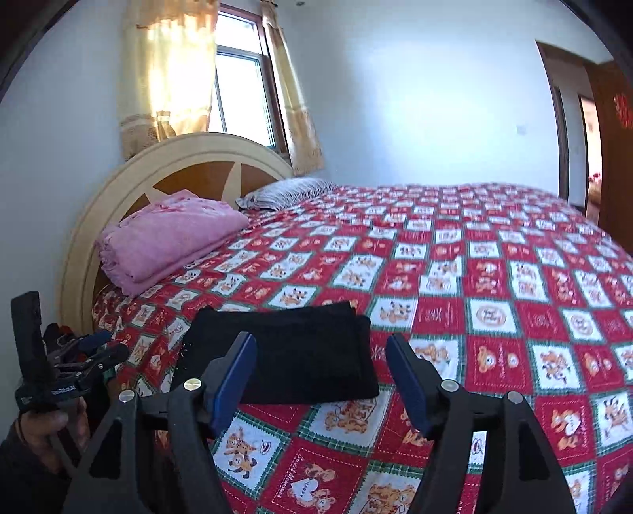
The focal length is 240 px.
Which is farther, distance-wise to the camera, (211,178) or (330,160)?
(330,160)

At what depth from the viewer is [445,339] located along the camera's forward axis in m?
0.295

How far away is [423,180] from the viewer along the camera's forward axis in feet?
6.734

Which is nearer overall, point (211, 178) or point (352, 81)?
point (211, 178)

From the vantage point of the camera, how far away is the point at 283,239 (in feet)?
2.552

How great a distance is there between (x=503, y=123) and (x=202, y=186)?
8.040ft

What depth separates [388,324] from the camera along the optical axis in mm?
354

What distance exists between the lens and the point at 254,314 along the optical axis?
40.2 centimetres

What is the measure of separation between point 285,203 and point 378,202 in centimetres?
49.8

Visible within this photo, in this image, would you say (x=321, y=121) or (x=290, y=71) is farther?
(x=321, y=121)

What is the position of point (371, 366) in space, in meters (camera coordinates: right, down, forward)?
(0.062, 0.112, 0.268)

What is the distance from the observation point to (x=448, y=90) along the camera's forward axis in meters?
1.486

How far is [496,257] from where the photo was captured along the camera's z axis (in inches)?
17.10

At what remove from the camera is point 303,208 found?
1.110 meters

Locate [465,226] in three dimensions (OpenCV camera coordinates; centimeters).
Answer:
(43.7, -13.6, 62.1)

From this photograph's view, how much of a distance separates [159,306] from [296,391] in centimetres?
44.4

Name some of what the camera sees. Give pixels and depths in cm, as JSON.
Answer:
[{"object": "cream headboard", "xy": [190, 157], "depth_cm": 105.0}, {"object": "pants", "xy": [300, 351], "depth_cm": 30.2}]

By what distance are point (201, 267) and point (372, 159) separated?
2.057 m
